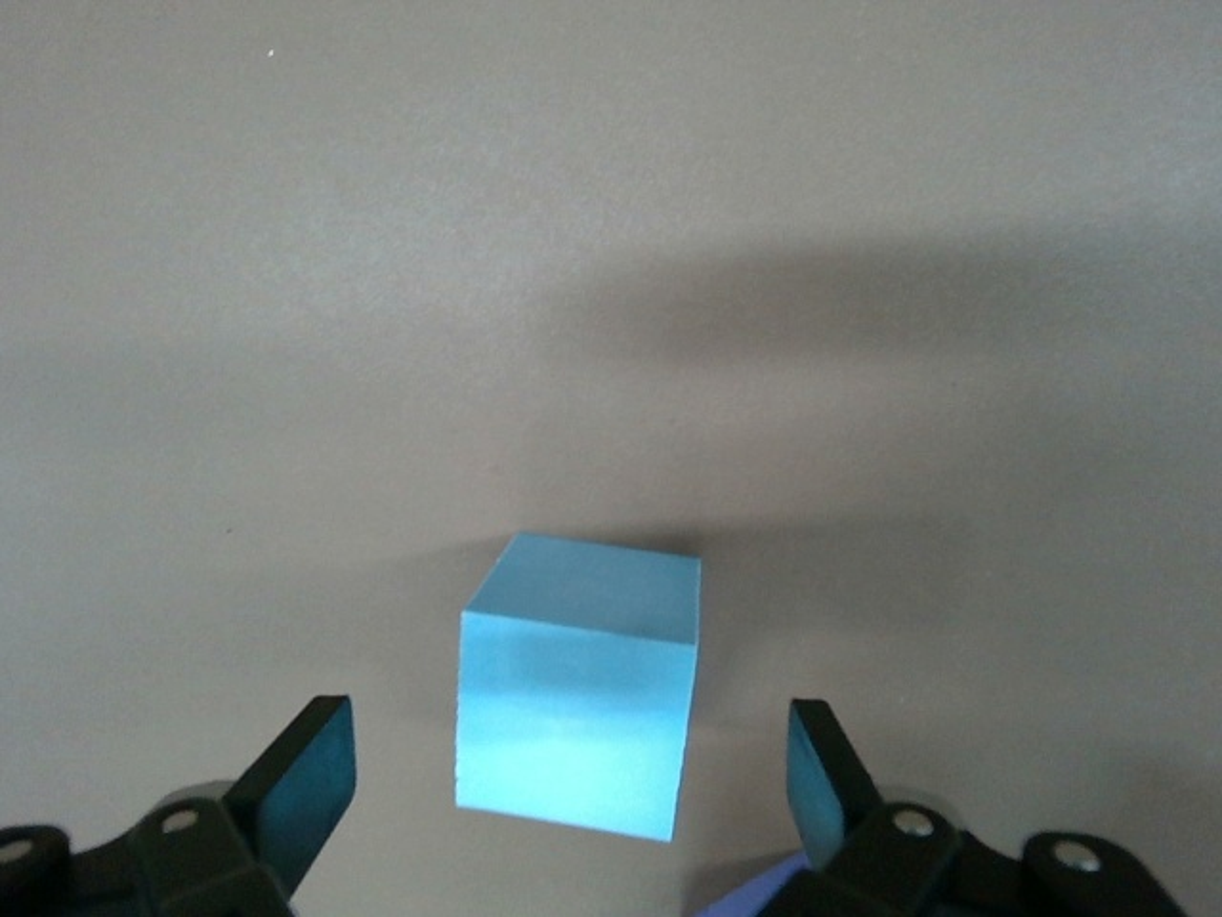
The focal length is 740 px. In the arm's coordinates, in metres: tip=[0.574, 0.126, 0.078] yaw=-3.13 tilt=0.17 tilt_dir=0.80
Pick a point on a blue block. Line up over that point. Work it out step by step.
Blue block: at (575, 711)
Spot straight below the gripper: (584, 701)
Offset right in the picture ≈ -0.003 m
Offset up in the picture ≈ -0.003 m
Picture right, in the arm's axes = (cos(yaw), sin(yaw)) = (cos(-3.13), sin(-3.13)) = (-1.000, -0.012)
Picture up, in the arm's axes = (-sin(yaw), cos(yaw)) = (0.012, -1.000)
Move = offset right * picture right + offset up * picture up = -0.003 * (-1.000, -0.012) + (-0.003) * (0.012, -1.000) = (0.003, 0.003) m
Goal = tip + move = (0.574, 0.126) + (0.003, 0.003) = (0.577, 0.129) m
Length of the move = sqrt(0.003^2 + 0.003^2) = 0.004 m
Lined up before moving (within 0.02 m)? 0.004 < 0.02, so yes
